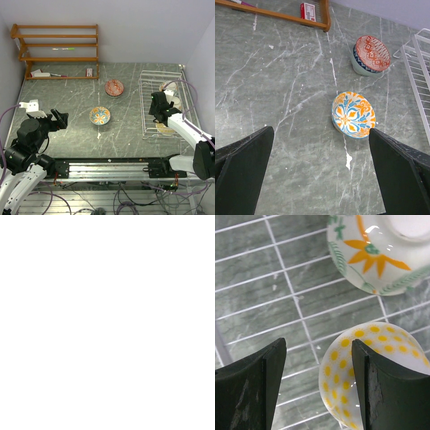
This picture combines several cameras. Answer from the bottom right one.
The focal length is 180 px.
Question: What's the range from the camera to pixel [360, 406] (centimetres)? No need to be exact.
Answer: about 12 cm

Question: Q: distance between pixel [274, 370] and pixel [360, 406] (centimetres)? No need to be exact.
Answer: about 6 cm

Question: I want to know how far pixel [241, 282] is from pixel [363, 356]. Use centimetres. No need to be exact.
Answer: about 18 cm

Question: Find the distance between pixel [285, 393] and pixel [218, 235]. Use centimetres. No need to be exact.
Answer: about 21 cm

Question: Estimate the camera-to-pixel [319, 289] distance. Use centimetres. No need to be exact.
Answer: about 23 cm

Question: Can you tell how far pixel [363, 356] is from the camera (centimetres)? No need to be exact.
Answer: about 10 cm

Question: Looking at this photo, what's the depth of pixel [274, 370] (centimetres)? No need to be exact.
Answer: about 12 cm

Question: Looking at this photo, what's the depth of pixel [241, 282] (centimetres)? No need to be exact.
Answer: about 22 cm

